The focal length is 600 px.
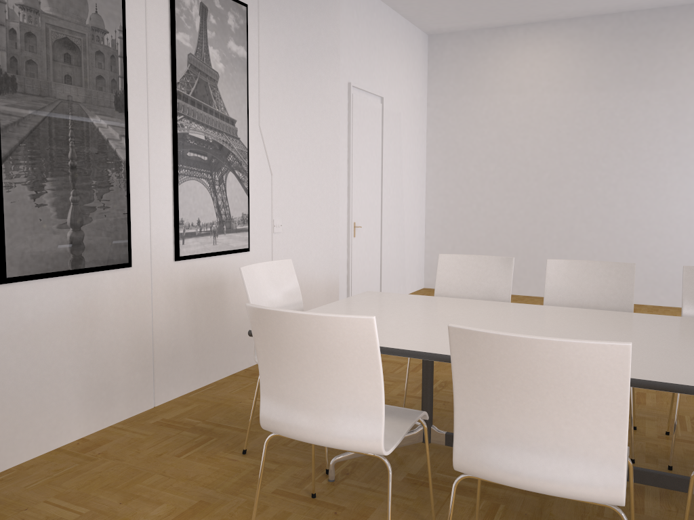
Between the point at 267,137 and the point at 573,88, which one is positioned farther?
the point at 573,88

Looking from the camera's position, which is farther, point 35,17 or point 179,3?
point 179,3

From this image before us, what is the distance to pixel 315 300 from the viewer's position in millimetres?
5398

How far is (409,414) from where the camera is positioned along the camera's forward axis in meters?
2.24

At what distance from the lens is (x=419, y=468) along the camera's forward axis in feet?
9.38

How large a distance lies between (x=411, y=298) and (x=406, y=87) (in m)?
4.87

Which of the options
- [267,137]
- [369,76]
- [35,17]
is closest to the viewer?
[35,17]

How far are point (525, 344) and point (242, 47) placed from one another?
3.38 m

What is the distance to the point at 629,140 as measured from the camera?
285 inches

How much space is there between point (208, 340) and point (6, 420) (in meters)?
1.45

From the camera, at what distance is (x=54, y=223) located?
297 centimetres

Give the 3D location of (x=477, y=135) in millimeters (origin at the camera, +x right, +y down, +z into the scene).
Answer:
(1745, -1495, 8037)

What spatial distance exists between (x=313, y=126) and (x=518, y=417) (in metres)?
3.95

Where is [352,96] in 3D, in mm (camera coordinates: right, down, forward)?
(52, -1553, 6178)

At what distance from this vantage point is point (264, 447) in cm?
217

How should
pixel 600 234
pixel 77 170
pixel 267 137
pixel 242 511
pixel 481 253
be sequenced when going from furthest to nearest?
pixel 481 253, pixel 600 234, pixel 267 137, pixel 77 170, pixel 242 511

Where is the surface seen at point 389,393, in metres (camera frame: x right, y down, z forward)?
(0.28, 0.96, 3.95)

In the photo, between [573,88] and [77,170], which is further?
[573,88]

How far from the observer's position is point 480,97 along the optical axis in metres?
7.99

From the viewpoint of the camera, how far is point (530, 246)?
784 centimetres

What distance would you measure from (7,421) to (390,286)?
506 cm

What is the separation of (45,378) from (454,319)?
6.65ft

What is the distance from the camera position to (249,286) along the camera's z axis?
300 centimetres
